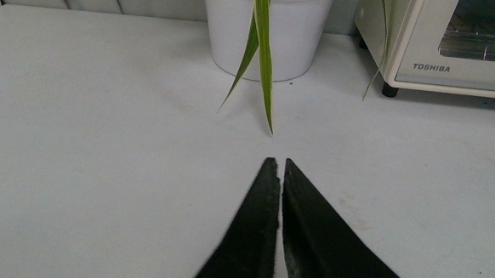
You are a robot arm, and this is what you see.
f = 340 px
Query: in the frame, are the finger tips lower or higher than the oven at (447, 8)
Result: Lower
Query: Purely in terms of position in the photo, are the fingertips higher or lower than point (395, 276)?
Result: Higher
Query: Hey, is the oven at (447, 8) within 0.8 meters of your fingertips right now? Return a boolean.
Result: True
